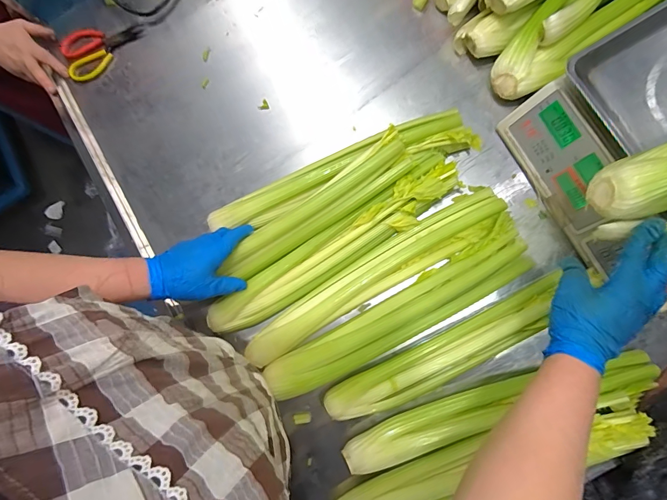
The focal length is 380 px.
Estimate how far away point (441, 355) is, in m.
0.504
